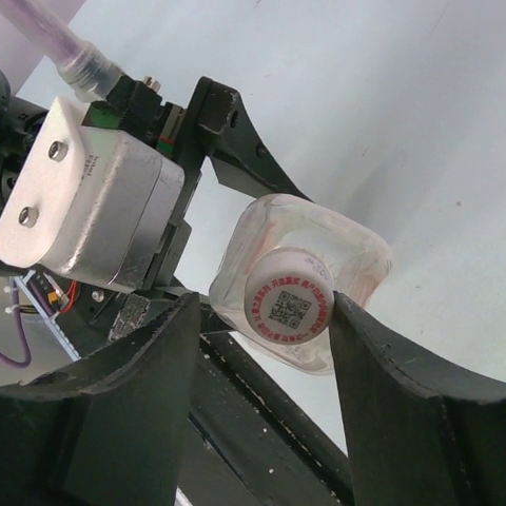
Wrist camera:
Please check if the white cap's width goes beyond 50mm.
No
